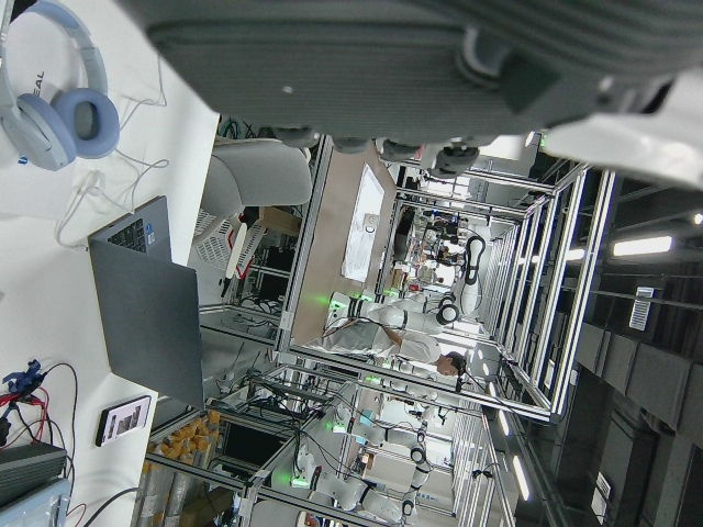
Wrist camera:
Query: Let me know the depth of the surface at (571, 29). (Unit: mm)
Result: 68 mm, roughly.
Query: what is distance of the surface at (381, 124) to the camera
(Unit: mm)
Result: Its depth is about 105 mm.
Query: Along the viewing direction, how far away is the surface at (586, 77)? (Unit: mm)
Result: It's 75 mm away.
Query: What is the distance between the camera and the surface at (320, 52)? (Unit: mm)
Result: 83 mm from the camera.
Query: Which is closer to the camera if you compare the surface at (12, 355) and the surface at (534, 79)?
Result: The surface at (534, 79) is nearer.
